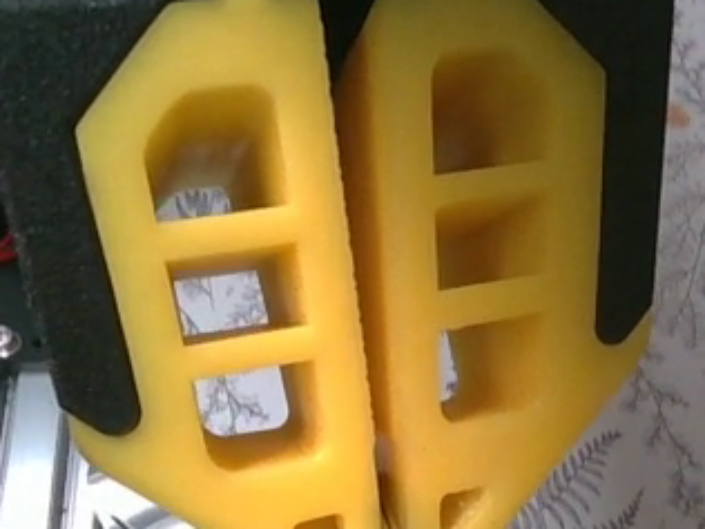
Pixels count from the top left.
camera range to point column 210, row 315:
42.1 centimetres.
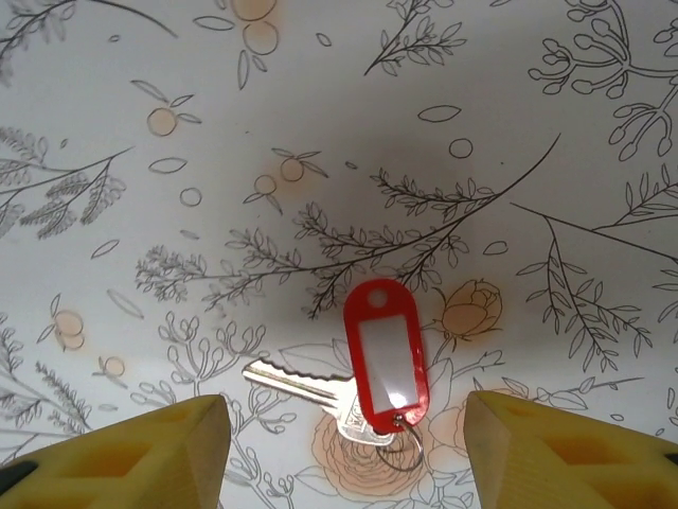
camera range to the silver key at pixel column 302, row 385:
13.3 centimetres.
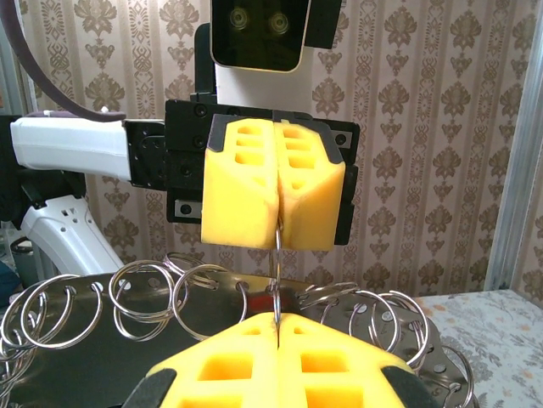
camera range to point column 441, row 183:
75.3 centimetres.
